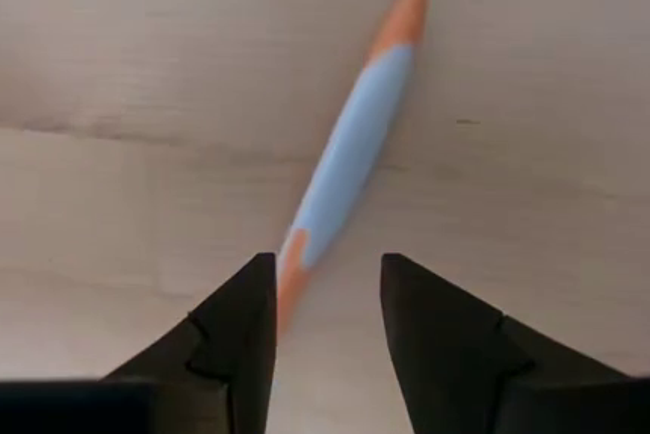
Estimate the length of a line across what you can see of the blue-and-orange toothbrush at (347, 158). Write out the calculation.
Physical span ≈ 1.3 cm
Edges: (325, 149), (372, 170)
Span in pixels = sqrt((372 - 325)^2 + (170 - 149)^2) = 51 px
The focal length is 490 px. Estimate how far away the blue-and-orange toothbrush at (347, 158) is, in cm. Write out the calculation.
Distance = focal length * physical span / span in pixels = 490 * 1.3 / 51 = 12.5 cm
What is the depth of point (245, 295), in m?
0.082
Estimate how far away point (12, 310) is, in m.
0.160
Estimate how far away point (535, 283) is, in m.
0.133
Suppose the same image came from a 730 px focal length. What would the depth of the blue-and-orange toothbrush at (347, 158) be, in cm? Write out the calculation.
Distance = focal length * physical span / span in pixels = 730 * 1.3 / 51 = 18.6 cm
